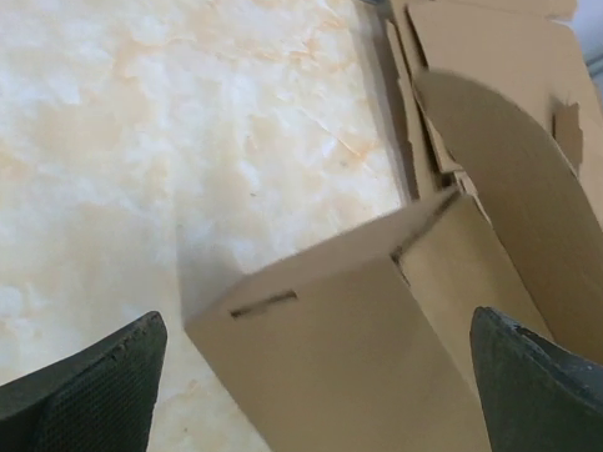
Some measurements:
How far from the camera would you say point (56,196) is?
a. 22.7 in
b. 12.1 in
b. 12.1 in
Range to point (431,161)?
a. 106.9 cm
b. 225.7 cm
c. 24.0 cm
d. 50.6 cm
d. 50.6 cm
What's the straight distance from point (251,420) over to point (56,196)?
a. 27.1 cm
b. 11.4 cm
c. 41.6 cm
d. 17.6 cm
d. 17.6 cm
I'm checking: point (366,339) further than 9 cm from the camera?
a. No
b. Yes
b. Yes
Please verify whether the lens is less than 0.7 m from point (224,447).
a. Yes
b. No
a. Yes
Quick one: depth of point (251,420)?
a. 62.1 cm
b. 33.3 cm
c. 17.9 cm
b. 33.3 cm
